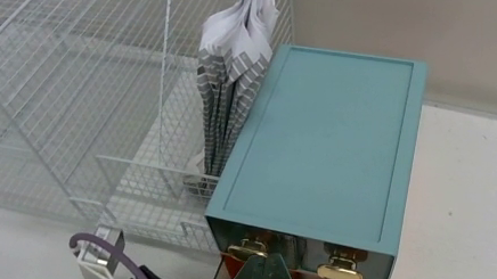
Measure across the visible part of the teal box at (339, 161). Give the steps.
Actual span ≈ 16.0 cm
Edge pixels: (237, 141), (409, 176)
Apparent span = sqrt((409 - 237)^2 + (176 - 141)^2) = 176 px
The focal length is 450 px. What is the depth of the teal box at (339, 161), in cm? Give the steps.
Depth = focal length * actual span / apparent span = 450 * 16.0 / 176 = 40.9 cm
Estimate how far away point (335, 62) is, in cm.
47.9
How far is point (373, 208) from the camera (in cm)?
37.5
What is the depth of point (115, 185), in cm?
59.0
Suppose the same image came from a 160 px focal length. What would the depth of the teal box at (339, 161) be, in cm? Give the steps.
Depth = focal length * actual span / apparent span = 160 * 16.0 / 176 = 14.5 cm
